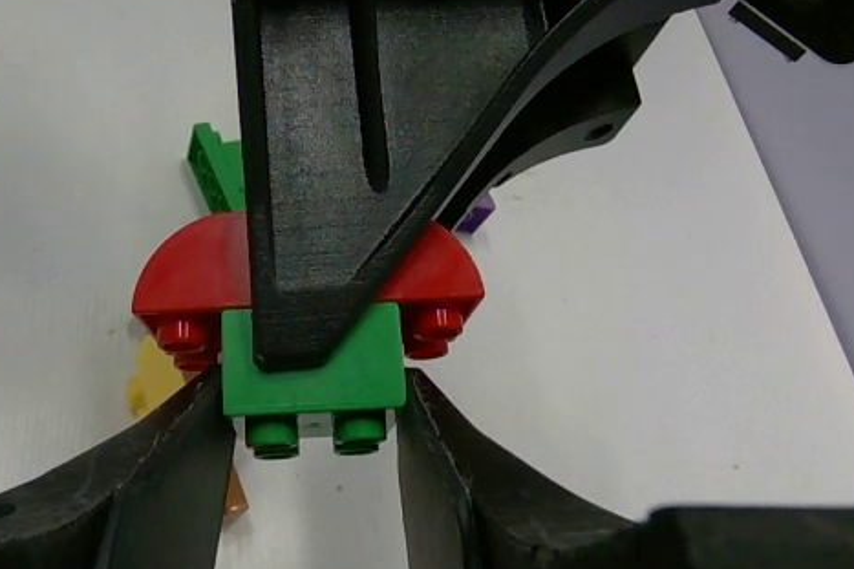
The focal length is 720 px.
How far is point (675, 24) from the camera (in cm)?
67.8
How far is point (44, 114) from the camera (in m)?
0.419
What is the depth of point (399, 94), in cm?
13.3
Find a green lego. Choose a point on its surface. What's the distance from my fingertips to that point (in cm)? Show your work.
Where the fingertips would meet: at (314, 384), depth ≈ 14.9 cm
Green lego: at (359, 381), depth ≈ 12.7 cm
Ahead = object depth - fingertip depth = 12.7 - 14.9 = -2.2 cm
Right of the fingertips ≈ 0.9 cm
Down from the fingertips ≈ -0.3 cm
Distance = √(ahead² + right² + down²) = √((-2.2)² + 0.9² + (-0.3)²) = 2.4 cm
